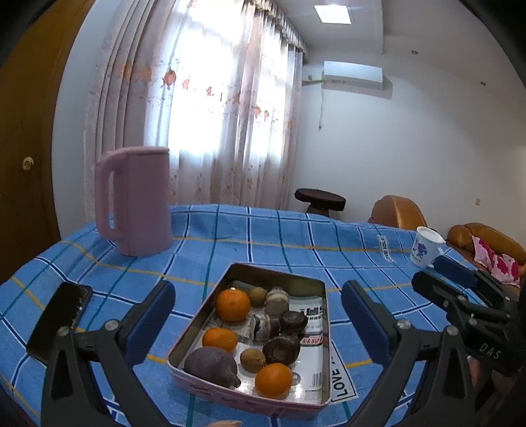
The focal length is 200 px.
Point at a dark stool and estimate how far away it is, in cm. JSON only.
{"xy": [321, 199], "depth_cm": 209.1}
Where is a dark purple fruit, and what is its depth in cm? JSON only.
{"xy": [210, 362], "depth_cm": 13.8}
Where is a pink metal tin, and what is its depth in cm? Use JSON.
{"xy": [309, 285], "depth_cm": 29.1}
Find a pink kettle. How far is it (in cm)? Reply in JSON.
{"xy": [135, 204], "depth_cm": 32.5}
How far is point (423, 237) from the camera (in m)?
0.413
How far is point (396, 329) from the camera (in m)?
0.060
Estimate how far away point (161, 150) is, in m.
0.329
